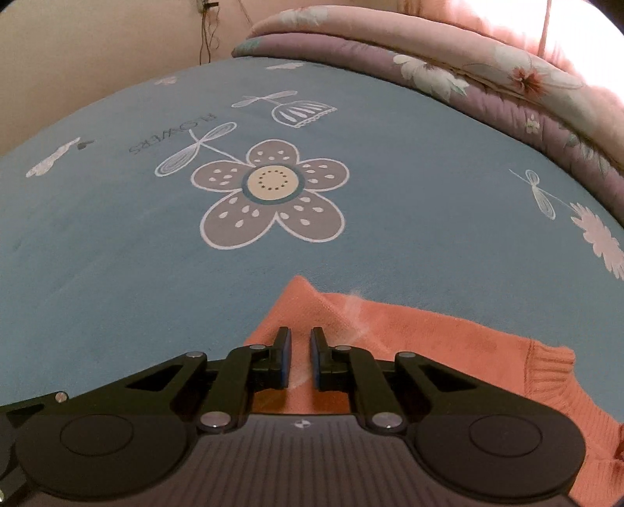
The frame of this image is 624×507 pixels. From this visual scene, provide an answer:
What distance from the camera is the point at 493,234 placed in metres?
0.238

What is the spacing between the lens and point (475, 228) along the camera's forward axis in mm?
242

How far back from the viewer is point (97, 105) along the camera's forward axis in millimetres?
531

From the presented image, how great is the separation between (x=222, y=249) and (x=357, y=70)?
0.646 metres

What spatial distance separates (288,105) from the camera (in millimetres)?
409

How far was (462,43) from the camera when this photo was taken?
40.0 centimetres

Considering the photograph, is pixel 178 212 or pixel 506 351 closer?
pixel 506 351

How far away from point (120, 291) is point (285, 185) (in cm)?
17.5

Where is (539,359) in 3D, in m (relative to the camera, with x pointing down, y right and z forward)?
(0.062, 0.160, 0.140)

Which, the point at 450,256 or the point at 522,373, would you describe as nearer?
the point at 522,373

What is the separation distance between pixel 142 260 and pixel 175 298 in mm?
53

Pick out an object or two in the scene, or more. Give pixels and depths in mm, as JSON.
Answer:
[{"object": "quilted quilt", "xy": [487, 78], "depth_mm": 411}, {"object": "matt printed cotton bedsheet", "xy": [117, 241], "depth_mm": 223}]

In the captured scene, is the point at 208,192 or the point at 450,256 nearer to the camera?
the point at 450,256

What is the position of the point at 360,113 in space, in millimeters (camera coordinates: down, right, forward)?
(-239, 92, 401)

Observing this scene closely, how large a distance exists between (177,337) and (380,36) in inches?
29.52

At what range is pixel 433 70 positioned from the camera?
48.0 centimetres

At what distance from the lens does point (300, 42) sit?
654 millimetres

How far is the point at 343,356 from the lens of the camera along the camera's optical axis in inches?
3.84
